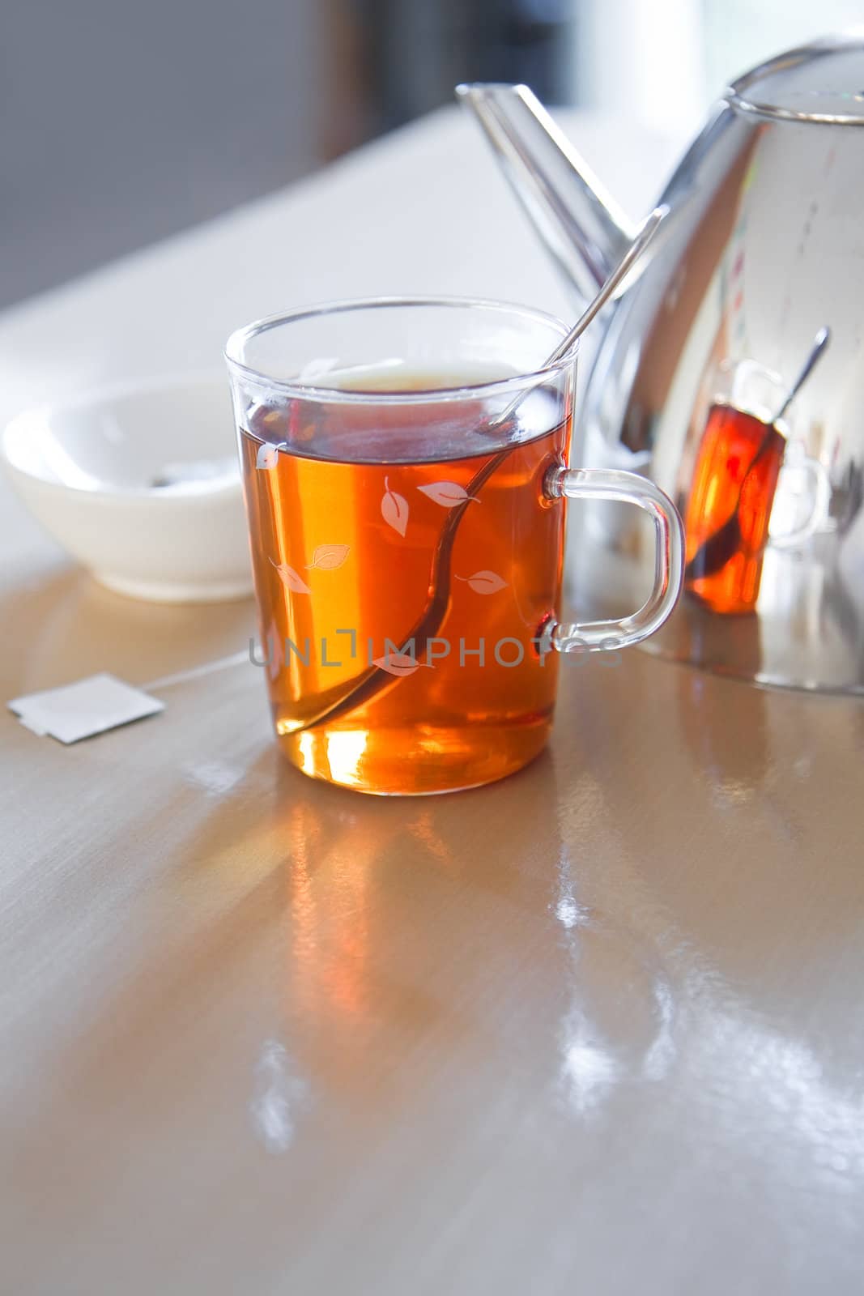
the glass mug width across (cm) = 8.9
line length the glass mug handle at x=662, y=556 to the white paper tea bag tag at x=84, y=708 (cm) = 14.6
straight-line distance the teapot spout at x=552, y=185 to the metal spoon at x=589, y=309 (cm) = 10.0
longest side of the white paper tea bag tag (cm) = 3.7
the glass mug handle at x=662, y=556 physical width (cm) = 3.1
